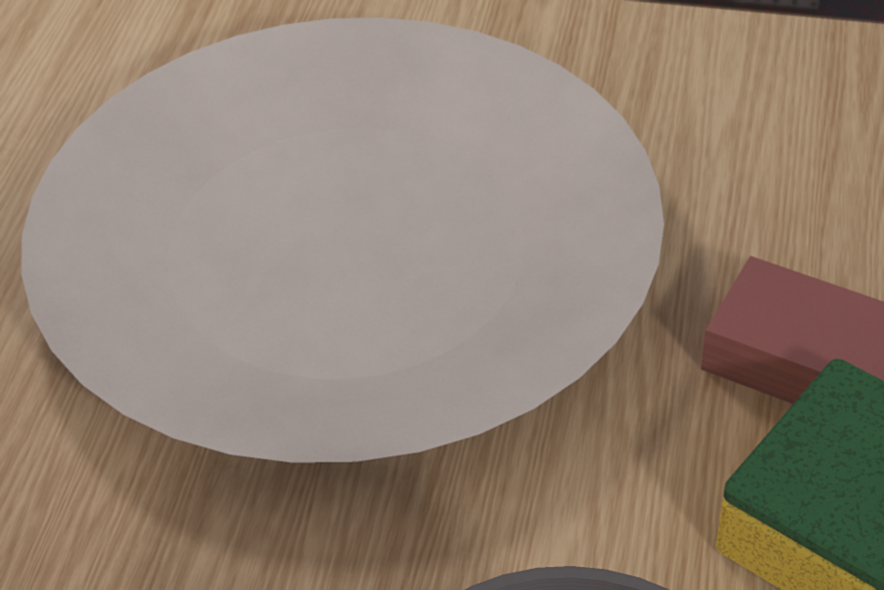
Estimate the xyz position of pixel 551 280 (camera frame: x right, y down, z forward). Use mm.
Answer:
(35, -5, 527)

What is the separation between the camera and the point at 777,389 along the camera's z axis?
1.638 ft

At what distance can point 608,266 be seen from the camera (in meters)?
0.522

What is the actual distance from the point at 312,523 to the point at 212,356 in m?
0.069

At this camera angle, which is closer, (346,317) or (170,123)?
(346,317)

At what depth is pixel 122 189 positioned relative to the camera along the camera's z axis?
559 mm

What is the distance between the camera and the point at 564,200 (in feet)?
1.809

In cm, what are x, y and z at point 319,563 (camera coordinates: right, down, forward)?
(-3.4, 7.5, 46.5)

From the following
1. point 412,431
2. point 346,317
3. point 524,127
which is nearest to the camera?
point 412,431

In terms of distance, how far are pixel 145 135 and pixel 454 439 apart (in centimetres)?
17.8

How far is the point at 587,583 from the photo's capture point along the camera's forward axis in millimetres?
361

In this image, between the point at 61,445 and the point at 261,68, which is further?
the point at 261,68

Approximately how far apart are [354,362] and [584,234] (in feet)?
0.286

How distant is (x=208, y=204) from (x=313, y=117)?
5.4 centimetres

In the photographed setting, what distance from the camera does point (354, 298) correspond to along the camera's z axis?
0.531m

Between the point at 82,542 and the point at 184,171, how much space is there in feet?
0.492

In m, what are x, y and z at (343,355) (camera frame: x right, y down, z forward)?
(-0.030, 0.019, 0.514)

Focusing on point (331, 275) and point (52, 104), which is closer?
point (331, 275)

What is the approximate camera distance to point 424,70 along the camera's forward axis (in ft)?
1.955

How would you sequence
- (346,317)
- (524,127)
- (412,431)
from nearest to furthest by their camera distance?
(412,431), (346,317), (524,127)

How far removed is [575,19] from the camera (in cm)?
63.6

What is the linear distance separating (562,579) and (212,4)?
1.173 ft

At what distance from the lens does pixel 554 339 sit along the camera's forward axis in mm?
502
